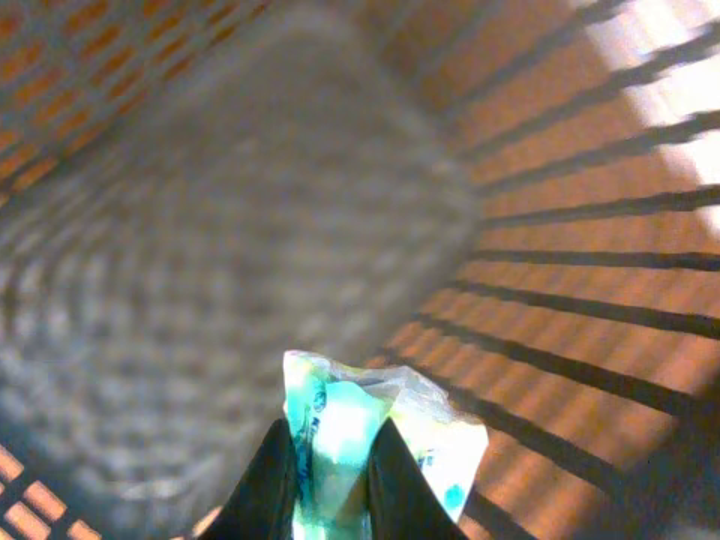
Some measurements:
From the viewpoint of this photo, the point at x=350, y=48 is 0.354 m away.
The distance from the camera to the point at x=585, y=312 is 0.245 m.
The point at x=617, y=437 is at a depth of 0.182 m.
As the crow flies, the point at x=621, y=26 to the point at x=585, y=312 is 0.133 m.
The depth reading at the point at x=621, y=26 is 0.224 m.
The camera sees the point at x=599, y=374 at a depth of 0.211 m.
